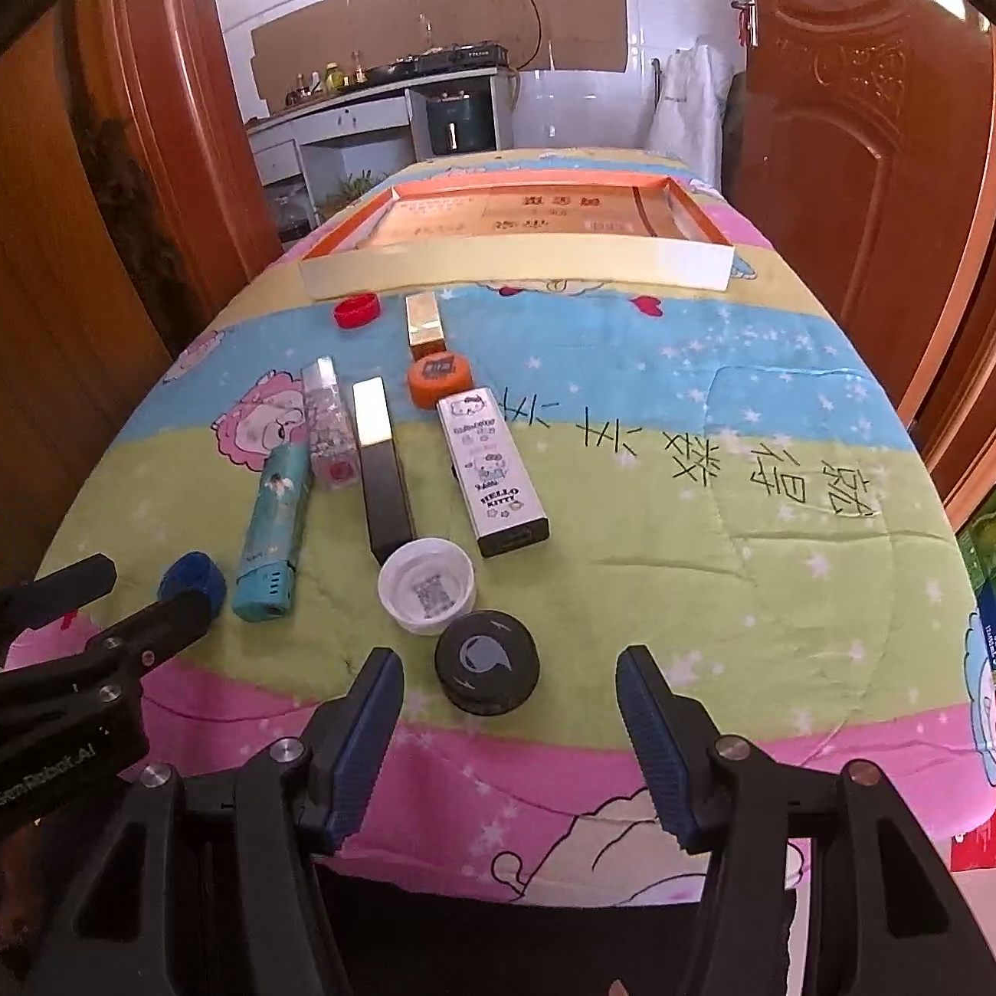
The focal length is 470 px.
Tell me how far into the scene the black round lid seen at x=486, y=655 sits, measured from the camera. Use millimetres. 127 mm.
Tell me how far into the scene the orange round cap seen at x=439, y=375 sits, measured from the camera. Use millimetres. 202 mm.
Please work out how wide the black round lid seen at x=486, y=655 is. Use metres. 0.028 m.
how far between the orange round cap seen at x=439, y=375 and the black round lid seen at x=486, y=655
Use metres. 0.132 m.
